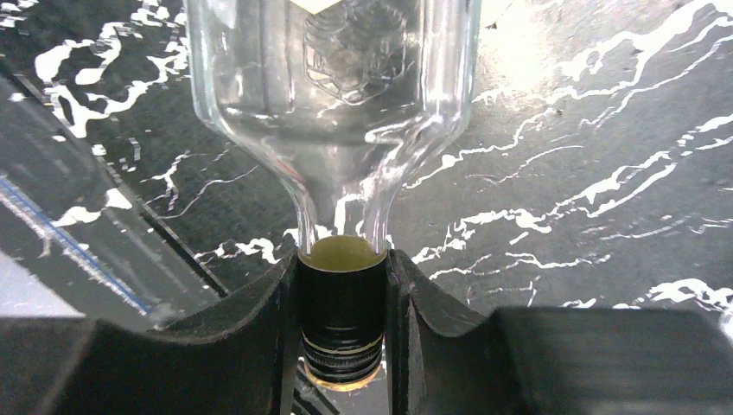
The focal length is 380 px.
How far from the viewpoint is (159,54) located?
0.181m

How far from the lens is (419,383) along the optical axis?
68 mm

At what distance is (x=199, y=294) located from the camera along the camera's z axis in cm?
27.0

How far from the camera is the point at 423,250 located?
0.740 ft

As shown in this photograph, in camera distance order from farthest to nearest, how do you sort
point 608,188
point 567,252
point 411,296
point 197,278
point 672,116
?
point 197,278 → point 567,252 → point 608,188 → point 672,116 → point 411,296

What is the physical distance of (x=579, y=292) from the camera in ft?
0.751

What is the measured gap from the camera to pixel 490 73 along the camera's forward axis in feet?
0.554

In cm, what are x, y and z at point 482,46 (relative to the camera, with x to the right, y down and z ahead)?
(5.1, -7.2, 16.3)

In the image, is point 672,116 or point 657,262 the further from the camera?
point 657,262

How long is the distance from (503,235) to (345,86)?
0.493 feet

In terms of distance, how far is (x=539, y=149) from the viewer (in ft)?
0.606

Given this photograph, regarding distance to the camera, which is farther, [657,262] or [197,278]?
[197,278]

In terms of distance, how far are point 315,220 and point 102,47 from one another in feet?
0.503

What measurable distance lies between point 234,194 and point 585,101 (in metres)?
0.189

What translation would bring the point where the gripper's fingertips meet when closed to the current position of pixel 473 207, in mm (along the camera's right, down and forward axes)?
(66, -19, 57)

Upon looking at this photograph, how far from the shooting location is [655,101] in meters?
0.167

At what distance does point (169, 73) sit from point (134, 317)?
203mm

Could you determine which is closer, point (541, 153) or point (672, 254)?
point (541, 153)

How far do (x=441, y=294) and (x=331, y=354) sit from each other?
51 mm

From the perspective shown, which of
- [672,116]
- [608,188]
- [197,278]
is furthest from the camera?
[197,278]

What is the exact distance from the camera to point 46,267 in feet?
0.888

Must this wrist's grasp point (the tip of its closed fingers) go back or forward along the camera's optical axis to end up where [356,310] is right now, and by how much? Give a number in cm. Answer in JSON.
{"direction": "back", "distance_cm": 2.8}

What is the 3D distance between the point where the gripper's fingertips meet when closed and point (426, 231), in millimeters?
81

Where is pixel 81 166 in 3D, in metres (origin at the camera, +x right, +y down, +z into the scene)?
(-0.172, -0.027, 0.223)

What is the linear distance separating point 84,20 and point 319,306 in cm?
17.9

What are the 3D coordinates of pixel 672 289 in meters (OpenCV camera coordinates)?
(0.181, 0.046, 0.220)

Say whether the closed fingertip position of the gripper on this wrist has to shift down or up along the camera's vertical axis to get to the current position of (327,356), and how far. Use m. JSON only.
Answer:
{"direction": "down", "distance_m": 0.031}
